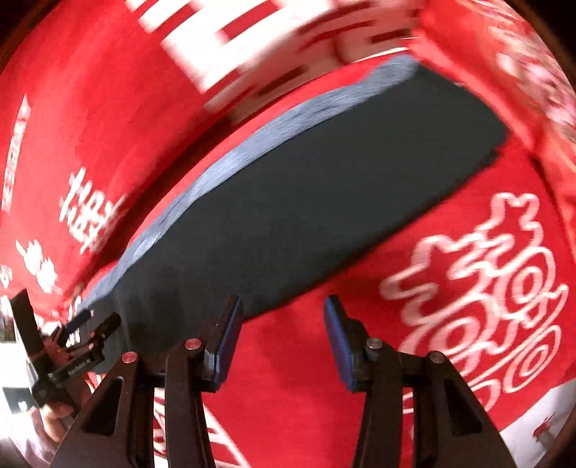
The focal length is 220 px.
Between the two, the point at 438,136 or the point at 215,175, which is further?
the point at 215,175

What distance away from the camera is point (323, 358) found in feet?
0.565

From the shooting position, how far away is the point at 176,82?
17.1 centimetres

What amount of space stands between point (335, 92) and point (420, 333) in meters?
0.230

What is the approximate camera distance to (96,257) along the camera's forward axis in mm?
365

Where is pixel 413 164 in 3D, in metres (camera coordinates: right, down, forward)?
(0.104, -0.065, 0.151)

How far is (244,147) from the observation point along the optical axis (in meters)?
0.211

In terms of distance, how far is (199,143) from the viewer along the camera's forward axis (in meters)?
0.260

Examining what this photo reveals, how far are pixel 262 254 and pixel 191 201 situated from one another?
114mm

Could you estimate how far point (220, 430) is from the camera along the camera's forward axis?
0.206 m

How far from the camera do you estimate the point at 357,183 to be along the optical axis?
169 millimetres

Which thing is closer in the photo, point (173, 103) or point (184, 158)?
point (173, 103)

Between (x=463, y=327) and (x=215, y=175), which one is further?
(x=215, y=175)

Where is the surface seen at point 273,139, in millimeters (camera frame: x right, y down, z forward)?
(-11, -103, 200)

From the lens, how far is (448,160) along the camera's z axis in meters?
0.138

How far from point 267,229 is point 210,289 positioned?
3.56 inches

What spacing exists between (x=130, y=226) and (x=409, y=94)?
45.8 cm

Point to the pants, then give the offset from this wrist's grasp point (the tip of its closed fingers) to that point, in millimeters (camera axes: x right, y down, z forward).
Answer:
(306,187), offset (17, -85, 57)
